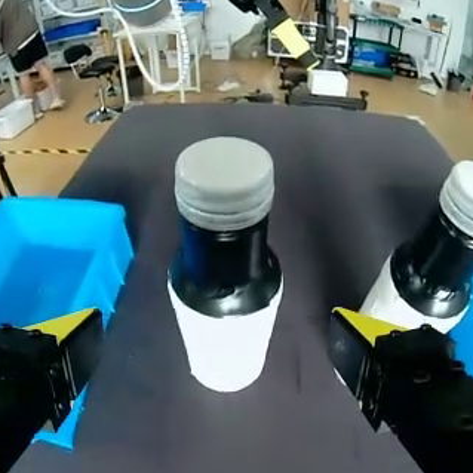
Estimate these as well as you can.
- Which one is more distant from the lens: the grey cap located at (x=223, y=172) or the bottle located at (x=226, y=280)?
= bottle
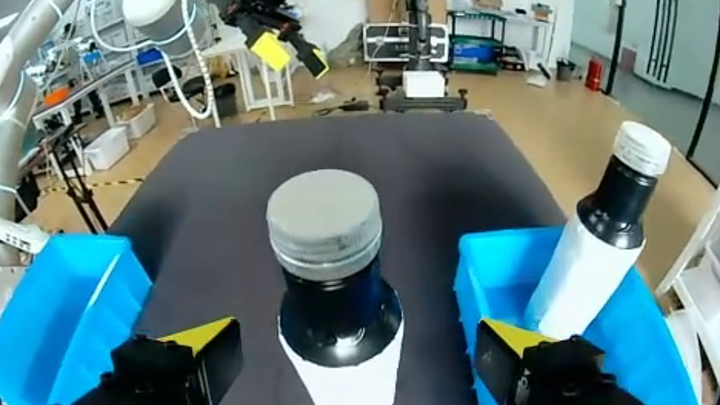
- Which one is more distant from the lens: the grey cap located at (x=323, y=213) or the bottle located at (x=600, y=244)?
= bottle
